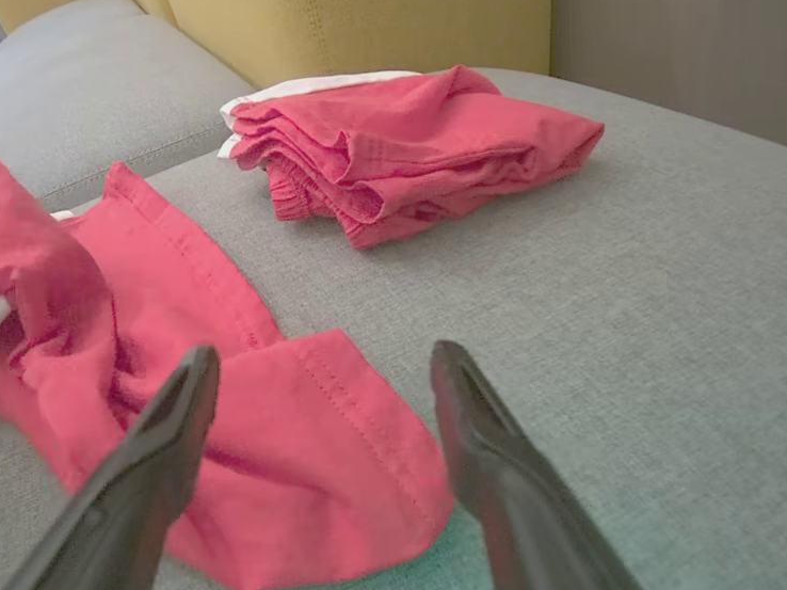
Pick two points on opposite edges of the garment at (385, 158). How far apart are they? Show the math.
Physical size: about 16.3 cm
Opposite edges: (266, 171), (601, 136)
Size in the image = sqrt((601 - 266)^2 + (171 - 136)^2) = 337 px
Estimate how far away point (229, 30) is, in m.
0.762
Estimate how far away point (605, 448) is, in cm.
15.5
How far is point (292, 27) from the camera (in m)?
0.545
